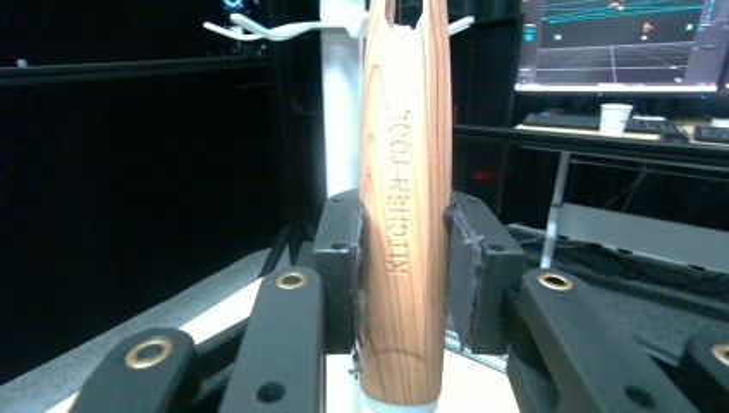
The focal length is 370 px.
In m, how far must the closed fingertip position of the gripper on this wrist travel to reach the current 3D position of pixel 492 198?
1.899

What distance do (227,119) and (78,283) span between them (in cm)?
79.3

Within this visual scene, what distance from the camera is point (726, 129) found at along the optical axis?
1.026 meters

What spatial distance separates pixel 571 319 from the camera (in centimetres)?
6.2

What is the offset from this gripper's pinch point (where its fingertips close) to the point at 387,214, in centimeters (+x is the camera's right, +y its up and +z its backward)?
(-0.3, 0.7, 1.8)

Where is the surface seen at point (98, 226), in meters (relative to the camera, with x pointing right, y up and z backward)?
(-0.897, -0.064, -1.258)

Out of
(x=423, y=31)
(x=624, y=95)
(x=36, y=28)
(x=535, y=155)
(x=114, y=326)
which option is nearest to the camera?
(x=423, y=31)

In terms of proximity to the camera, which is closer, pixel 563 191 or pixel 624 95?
pixel 624 95

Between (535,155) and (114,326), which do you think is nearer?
(114,326)

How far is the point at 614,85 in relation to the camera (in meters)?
1.243

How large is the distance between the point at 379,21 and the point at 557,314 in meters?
0.076

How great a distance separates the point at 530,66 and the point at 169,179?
1.415m

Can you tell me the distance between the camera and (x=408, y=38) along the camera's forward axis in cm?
9.0

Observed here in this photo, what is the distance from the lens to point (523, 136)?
1.012 meters

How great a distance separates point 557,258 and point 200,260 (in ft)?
5.376

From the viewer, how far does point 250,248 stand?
181.8 cm

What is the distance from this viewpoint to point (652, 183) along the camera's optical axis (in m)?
1.405

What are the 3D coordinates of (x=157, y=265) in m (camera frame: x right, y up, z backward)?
(-0.808, -0.230, -1.459)

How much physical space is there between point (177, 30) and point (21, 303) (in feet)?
3.330

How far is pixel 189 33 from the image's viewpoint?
1333 millimetres

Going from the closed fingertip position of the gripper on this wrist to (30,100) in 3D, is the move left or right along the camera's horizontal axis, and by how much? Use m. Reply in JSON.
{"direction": "left", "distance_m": 0.942}

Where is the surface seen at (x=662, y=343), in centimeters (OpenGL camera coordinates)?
(102.1, -46.3, -126.1)

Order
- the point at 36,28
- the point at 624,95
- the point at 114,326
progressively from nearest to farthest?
1. the point at 36,28
2. the point at 624,95
3. the point at 114,326

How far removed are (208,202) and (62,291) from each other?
573 mm

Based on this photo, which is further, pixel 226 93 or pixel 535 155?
pixel 535 155

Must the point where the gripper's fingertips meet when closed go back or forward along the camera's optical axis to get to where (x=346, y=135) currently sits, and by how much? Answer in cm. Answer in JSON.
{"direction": "forward", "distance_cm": 9.6}

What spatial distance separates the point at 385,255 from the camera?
9.5 cm
